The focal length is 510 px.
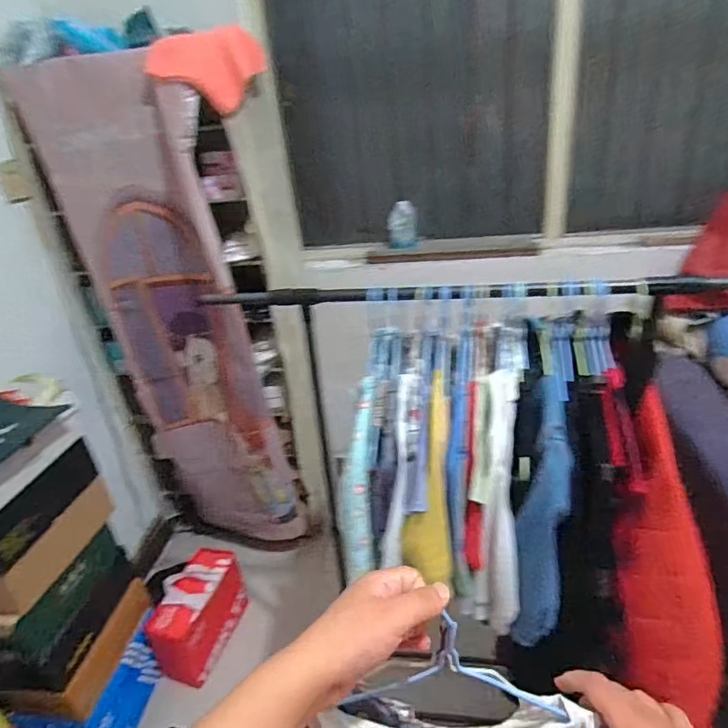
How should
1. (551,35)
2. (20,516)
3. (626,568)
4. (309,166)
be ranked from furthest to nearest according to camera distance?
(309,166) > (551,35) > (20,516) > (626,568)

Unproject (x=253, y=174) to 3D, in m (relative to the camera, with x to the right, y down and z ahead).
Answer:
(-0.288, -0.495, 1.341)

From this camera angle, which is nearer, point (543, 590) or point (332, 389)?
point (543, 590)

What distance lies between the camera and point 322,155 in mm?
1761

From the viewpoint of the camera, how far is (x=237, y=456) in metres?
1.68

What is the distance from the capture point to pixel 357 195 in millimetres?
1790

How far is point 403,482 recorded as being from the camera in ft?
2.52

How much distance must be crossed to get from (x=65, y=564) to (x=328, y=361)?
2.761 ft

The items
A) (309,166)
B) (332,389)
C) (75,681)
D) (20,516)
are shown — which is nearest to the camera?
(332,389)

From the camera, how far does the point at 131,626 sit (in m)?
1.38

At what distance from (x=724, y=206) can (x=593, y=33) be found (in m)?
0.66

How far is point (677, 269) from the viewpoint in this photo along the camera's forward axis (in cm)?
149.3

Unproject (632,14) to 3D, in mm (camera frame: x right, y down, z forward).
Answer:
(786, -1025, 1504)

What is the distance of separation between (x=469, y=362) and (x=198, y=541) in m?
1.62

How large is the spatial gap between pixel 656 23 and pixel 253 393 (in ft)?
5.27

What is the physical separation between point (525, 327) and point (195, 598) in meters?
1.23

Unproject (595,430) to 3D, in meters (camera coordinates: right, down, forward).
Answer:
(0.329, 0.095, 0.730)

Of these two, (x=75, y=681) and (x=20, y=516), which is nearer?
(x=20, y=516)

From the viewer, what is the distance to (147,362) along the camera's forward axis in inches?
61.16

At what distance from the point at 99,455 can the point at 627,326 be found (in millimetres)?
1573

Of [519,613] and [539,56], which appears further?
[539,56]

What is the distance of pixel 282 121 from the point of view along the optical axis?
1.66 m

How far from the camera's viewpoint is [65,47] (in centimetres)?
128.8
